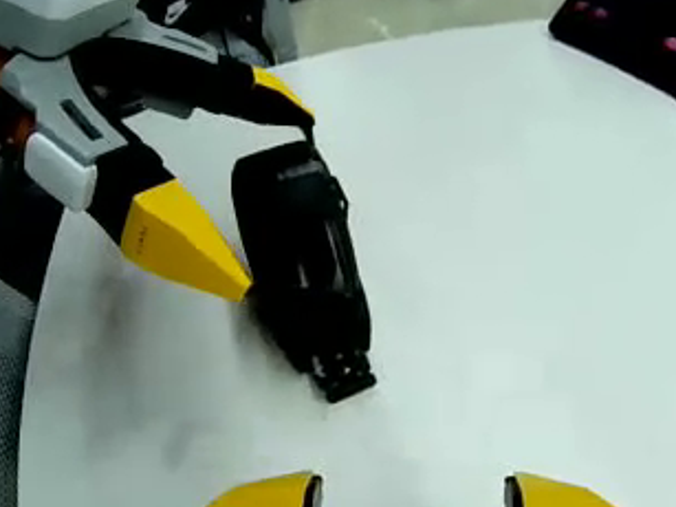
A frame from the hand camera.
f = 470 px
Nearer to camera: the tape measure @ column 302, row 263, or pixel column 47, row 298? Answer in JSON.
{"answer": "tape measure @ column 302, row 263"}
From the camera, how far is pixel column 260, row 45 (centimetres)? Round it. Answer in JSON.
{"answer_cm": 94}
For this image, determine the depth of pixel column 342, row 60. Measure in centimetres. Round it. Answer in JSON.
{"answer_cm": 48}
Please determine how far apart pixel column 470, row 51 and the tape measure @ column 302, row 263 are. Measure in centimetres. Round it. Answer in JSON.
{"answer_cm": 38}
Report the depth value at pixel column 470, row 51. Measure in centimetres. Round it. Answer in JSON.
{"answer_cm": 46}
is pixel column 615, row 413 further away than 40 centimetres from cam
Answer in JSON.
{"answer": false}
